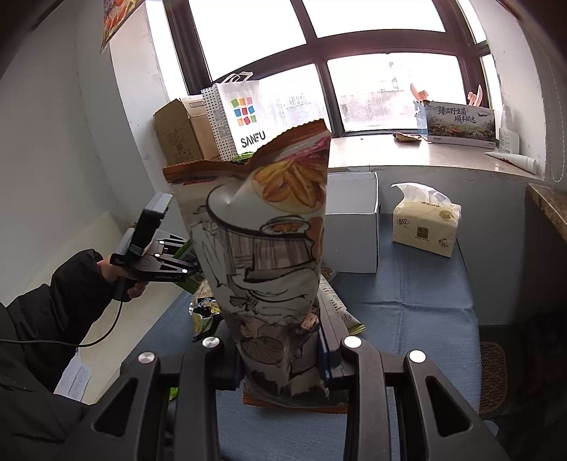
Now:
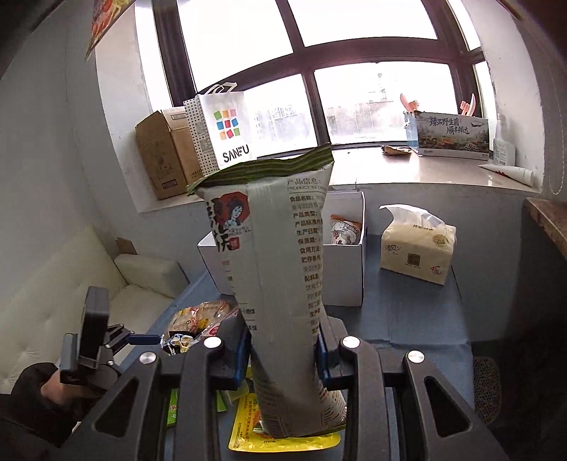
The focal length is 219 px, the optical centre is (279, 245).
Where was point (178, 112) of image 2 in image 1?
[196, 100]
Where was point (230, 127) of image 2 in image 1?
[247, 114]
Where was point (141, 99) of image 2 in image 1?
[158, 88]
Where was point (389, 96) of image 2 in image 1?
[400, 86]
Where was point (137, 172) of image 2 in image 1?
[156, 158]
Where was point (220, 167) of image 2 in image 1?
[239, 152]
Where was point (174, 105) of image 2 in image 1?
[190, 93]
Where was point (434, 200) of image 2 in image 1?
[442, 182]
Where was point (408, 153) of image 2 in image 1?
[418, 140]
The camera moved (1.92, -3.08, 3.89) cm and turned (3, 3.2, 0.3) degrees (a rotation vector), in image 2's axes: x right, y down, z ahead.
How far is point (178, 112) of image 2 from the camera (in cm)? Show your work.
Same point in image 1: (196, 100)
Lens distortion: too large to triangulate
Depth by eye ≈ 74.3 cm
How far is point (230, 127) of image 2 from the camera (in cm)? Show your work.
Same point in image 1: (247, 114)
Lens distortion: too large to triangulate
Depth by eye ≈ 89.6 cm
